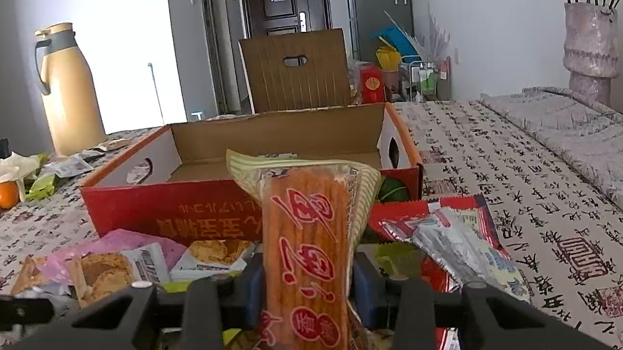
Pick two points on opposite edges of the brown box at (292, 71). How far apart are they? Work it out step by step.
Actual span ≈ 37.4 cm
Opposite edges: (246, 76), (346, 67)
Span in pixels = √((346 - 246)² + (76 - 67)²) = 100 px
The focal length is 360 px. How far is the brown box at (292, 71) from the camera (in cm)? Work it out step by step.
Distance from the camera = focal length × actual span / span in pixels = 360 × 37.4 / 100 = 134.6 cm
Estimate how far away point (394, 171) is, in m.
0.275
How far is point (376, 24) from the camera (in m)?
2.909
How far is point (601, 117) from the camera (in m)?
0.485
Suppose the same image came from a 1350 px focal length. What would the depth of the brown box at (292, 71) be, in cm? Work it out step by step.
Distance from the camera = focal length × actual span / span in pixels = 1350 × 37.4 / 100 = 504.9 cm
